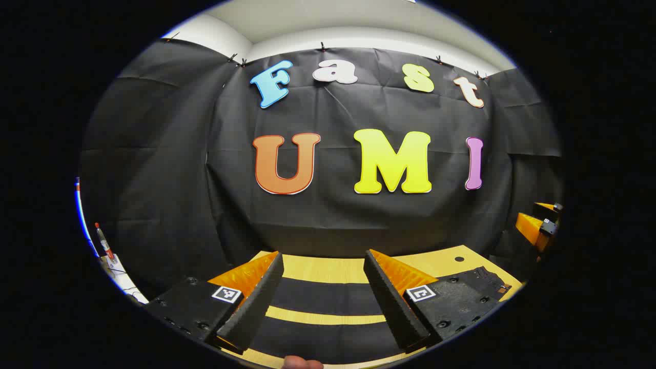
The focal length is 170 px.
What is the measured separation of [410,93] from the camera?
2.054 ft

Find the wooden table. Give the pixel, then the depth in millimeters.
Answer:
[328, 269], 577 millimeters

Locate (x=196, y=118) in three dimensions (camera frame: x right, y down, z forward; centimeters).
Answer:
(-68.1, -41.1, 57.5)

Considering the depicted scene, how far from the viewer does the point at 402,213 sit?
2.117ft

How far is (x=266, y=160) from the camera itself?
27.26 inches

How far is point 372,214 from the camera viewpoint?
657 millimetres

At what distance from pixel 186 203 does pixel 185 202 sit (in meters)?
0.010

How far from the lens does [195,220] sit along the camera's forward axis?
60.3 centimetres

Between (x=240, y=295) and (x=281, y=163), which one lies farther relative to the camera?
(x=281, y=163)

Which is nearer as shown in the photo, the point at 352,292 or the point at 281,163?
the point at 352,292

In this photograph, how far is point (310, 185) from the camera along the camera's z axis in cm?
67.8

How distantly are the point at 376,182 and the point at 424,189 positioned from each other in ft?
0.761

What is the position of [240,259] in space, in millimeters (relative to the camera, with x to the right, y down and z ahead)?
(-473, 444, 734)

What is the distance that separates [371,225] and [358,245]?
118 millimetres

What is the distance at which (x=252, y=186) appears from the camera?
2.293 feet

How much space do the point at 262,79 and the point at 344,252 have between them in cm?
112.5

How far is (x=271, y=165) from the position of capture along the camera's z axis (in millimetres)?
690

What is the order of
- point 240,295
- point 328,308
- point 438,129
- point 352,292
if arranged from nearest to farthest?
1. point 240,295
2. point 328,308
3. point 352,292
4. point 438,129

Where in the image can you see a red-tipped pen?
(104, 241)
